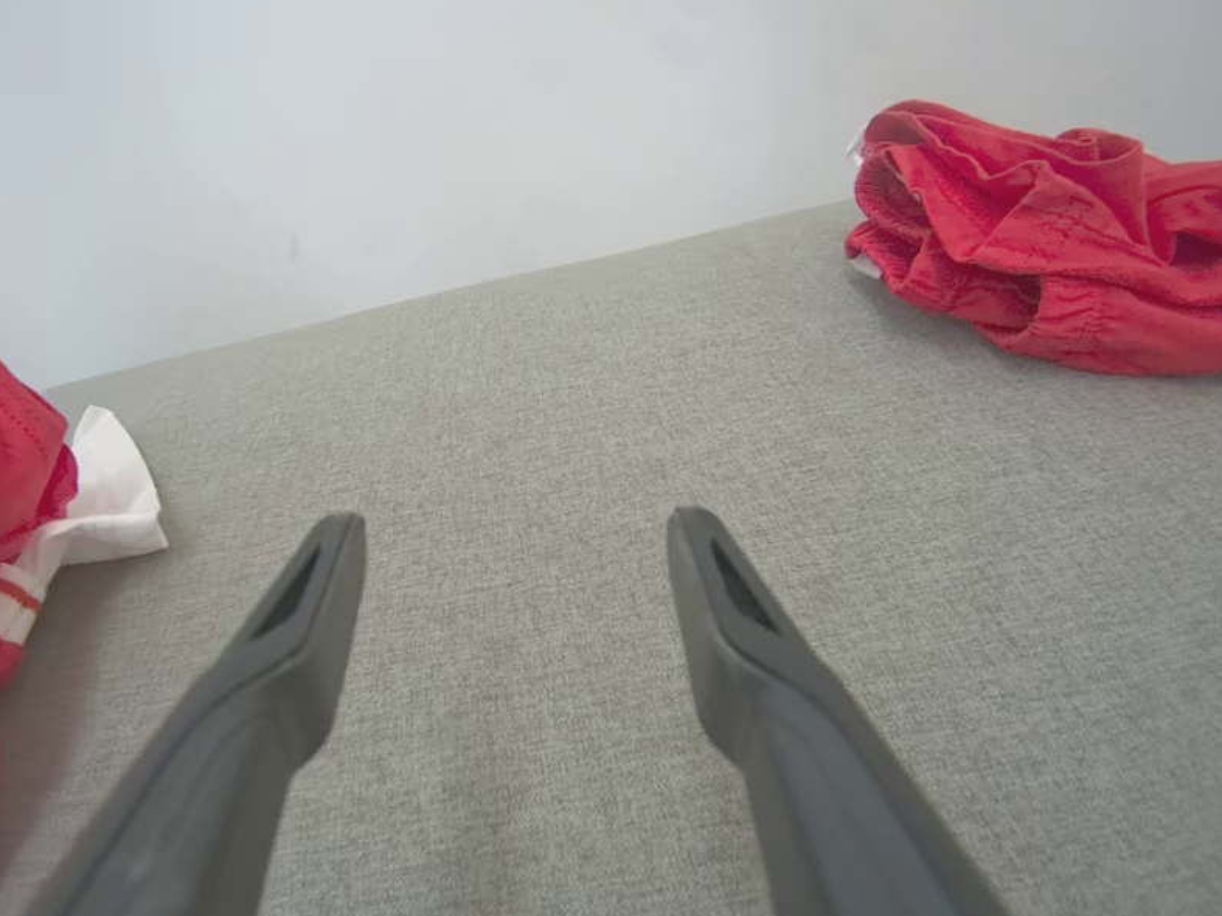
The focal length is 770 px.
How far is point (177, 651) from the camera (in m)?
0.215
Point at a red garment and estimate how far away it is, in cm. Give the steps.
Location: (1126, 263)
Edge pixels: (1154, 372), (1188, 164)
Size in pixels = sqrt((1188 - 1154)^2 + (372 - 164)^2) = 211 px
True size ≈ 6.5 cm
Depth = focal length * true size / size in pixels = 770 * 6.5 / 211 = 23.7 cm
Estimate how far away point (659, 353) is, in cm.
29.5
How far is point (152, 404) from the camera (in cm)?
35.5
